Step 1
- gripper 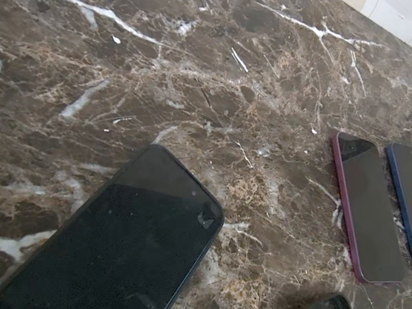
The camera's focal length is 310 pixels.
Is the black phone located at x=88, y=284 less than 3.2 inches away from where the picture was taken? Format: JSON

{"result": false}

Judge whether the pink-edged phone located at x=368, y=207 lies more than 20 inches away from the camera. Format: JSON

{"result": false}

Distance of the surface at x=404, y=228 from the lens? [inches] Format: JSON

{"result_in": 13.5}

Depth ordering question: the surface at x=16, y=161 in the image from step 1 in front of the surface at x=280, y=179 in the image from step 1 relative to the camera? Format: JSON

{"result": true}

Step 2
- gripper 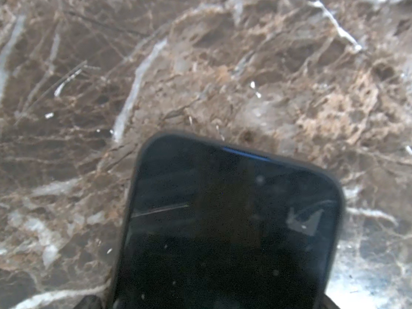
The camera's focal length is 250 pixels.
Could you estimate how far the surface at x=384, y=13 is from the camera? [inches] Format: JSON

{"result_in": 3.7}

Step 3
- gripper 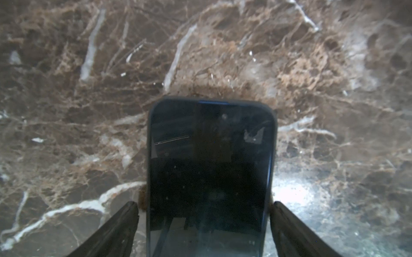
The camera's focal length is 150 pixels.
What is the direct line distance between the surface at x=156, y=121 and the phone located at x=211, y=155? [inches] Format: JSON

{"result_in": 1.4}

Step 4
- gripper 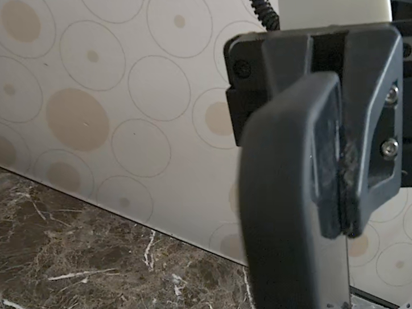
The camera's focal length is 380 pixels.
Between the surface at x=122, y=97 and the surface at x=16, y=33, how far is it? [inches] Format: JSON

{"result_in": 6.9}

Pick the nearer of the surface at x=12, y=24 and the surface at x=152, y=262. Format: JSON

{"result": "surface at x=152, y=262"}

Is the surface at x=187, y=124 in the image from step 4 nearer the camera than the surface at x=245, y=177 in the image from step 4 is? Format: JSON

{"result": false}

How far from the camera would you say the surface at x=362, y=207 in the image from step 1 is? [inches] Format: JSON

{"result_in": 11.9}

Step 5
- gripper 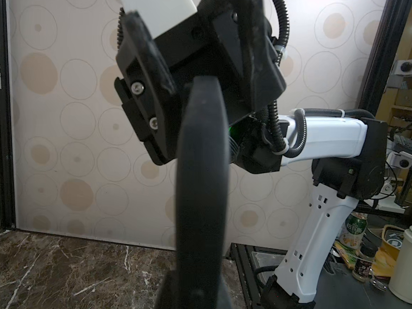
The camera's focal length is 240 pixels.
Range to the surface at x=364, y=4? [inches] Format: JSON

{"result_in": 25.2}

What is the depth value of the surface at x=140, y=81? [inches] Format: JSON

{"result_in": 5.1}

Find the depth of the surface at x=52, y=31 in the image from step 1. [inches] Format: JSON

{"result_in": 8.7}

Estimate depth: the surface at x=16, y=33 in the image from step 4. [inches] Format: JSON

{"result_in": 29.8}

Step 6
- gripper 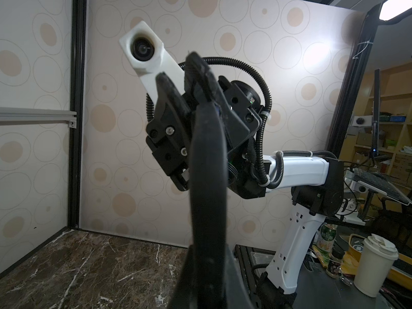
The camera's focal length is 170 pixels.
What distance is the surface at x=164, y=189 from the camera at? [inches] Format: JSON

{"result_in": 29.3}

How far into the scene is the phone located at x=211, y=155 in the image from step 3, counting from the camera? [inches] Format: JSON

{"result_in": 3.3}

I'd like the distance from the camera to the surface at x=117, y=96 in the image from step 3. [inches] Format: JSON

{"result_in": 3.6}

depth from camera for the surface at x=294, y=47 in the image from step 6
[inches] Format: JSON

{"result_in": 25.0}

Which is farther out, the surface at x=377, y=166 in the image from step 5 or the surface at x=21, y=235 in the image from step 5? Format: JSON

{"result": "surface at x=21, y=235 in the image from step 5"}

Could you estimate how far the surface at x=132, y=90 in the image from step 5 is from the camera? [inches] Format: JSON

{"result_in": 5.2}

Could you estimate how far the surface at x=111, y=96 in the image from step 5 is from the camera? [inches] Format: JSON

{"result_in": 26.1}

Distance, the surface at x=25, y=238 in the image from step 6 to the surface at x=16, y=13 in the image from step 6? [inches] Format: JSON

{"result_in": 24.6}

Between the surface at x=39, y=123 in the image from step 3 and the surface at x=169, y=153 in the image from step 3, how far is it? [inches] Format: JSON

{"result_in": 3.6}

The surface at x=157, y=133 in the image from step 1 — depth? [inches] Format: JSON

{"result_in": 9.1}

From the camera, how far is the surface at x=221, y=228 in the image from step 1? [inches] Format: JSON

{"result_in": 8.3}

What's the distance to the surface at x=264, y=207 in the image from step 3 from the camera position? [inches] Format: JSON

{"result_in": 3.5}

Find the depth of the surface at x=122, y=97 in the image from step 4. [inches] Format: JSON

{"result_in": 29.5}

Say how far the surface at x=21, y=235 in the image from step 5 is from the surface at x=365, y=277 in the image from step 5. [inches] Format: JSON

{"result_in": 40.3}

